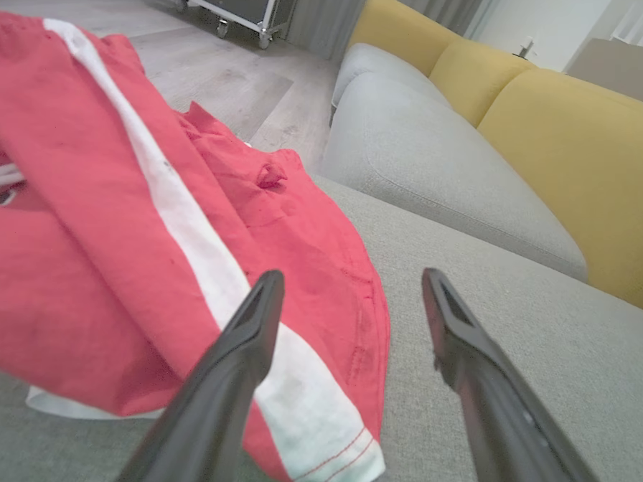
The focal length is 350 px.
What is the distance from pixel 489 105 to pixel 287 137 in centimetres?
92.1

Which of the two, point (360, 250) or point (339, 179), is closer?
point (360, 250)

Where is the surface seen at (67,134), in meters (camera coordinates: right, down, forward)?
(-0.116, -0.049, 0.168)

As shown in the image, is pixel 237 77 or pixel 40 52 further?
pixel 237 77

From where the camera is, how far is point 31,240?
0.128 m

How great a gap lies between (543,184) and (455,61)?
4.707 feet

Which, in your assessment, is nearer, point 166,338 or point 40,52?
point 166,338

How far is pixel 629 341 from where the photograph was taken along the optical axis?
364 mm

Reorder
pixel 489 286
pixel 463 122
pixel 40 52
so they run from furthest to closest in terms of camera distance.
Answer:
pixel 463 122, pixel 489 286, pixel 40 52

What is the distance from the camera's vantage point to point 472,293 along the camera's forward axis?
1.013ft

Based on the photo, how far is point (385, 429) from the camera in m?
0.177

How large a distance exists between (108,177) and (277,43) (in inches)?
123.69

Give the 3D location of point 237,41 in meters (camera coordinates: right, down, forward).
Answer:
(-0.556, -1.331, 2.407)

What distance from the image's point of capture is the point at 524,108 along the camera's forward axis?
4.060 feet

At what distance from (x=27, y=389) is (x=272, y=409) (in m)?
0.096

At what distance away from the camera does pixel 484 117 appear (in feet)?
5.143

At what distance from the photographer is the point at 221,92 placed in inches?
61.92

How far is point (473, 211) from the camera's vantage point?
2.110ft

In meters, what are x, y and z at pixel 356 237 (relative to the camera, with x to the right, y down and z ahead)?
(0.029, -0.002, 0.291)

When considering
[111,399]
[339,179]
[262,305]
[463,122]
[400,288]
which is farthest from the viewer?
[463,122]

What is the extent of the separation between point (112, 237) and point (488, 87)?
1.773 m

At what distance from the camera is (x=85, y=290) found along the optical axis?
0.130 metres

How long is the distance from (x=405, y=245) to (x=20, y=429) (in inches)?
11.39
